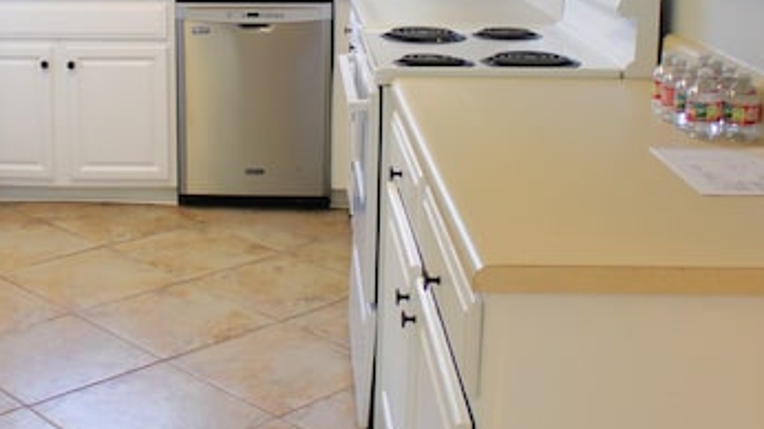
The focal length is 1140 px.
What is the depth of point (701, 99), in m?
2.029
